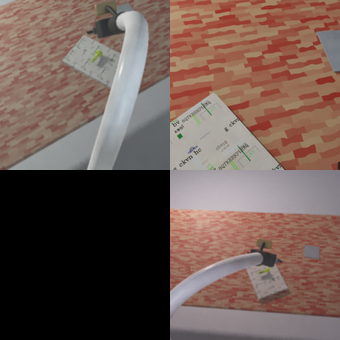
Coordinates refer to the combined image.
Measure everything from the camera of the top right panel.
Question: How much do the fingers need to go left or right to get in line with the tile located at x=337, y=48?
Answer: 17.6 centimeters to the right

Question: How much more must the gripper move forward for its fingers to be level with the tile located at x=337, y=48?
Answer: Approx. 26.5 centimeters

